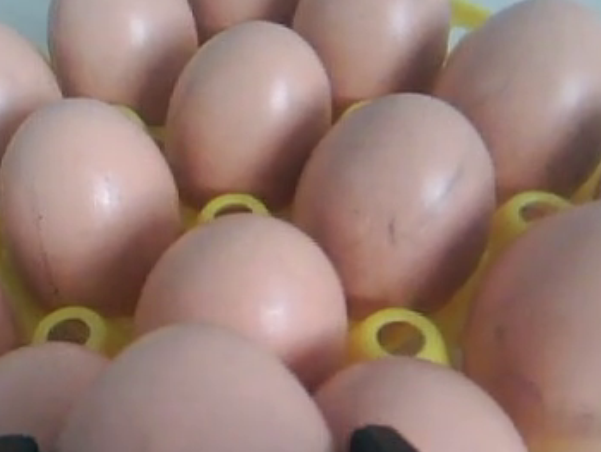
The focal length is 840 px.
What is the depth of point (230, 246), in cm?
15.6
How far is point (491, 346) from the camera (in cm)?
15.9
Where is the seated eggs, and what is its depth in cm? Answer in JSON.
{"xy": [90, 198], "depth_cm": 17.9}
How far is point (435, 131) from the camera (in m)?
0.172
